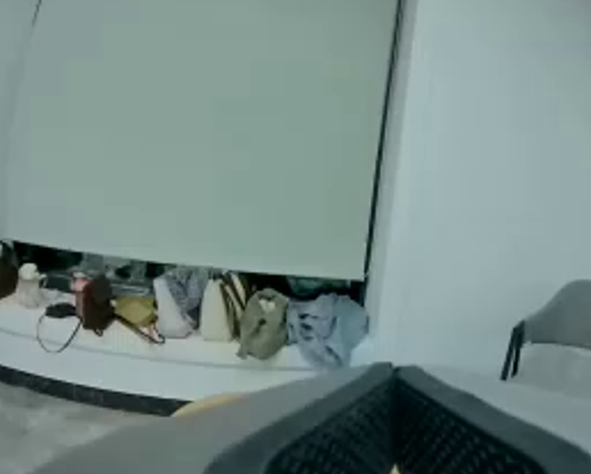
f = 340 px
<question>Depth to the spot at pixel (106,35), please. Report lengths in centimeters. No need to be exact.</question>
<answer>141</answer>
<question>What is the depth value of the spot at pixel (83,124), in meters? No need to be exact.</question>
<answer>1.48</answer>
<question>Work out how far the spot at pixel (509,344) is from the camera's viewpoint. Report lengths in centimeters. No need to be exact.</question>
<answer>104</answer>
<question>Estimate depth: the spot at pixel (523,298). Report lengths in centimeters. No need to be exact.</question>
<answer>143</answer>
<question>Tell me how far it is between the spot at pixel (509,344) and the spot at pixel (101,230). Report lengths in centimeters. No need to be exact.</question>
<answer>172</answer>
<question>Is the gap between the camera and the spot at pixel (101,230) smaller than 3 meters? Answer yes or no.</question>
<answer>yes</answer>
